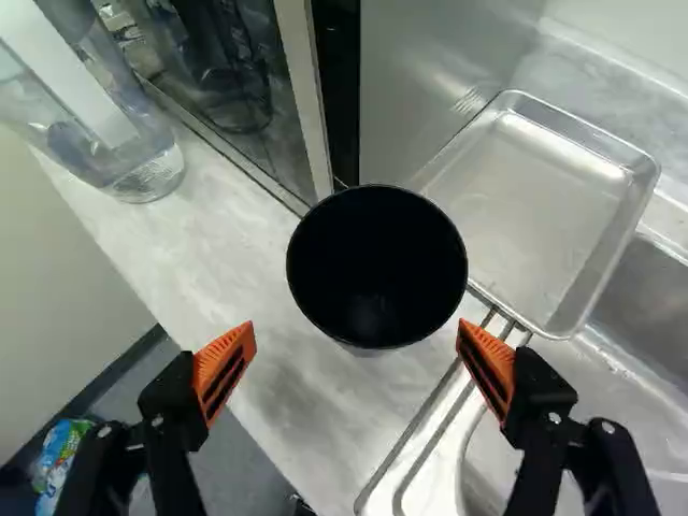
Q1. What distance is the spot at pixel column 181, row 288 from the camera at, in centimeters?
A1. Estimated at 29.3 centimeters.

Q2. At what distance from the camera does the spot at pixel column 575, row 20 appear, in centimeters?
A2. Roughly 30.9 centimeters.

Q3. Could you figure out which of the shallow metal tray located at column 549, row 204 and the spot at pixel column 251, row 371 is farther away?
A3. The more distant is the shallow metal tray located at column 549, row 204.

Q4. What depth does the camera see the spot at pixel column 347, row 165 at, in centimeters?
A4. About 18.8 centimeters from the camera.

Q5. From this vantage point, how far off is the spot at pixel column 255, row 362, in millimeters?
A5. Approximately 262 millimeters.

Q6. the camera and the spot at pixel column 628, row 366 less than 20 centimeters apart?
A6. no

